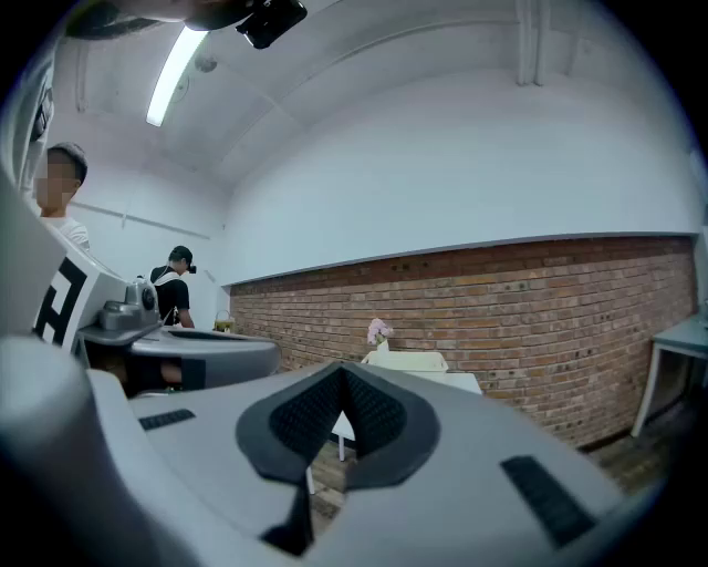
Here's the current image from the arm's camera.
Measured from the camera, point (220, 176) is 1973 mm away.
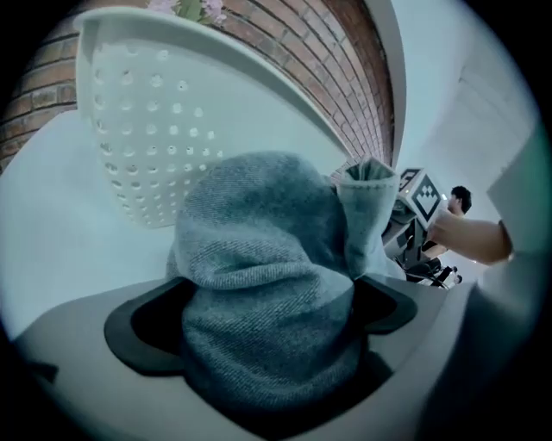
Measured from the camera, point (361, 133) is 700 mm away.
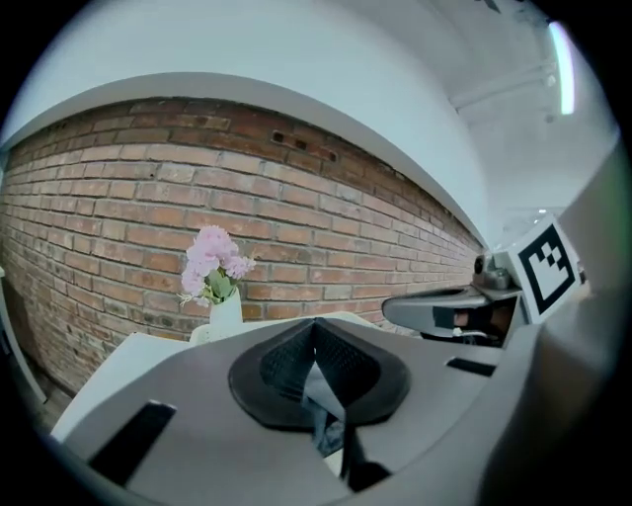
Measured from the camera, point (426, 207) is 705 mm away.
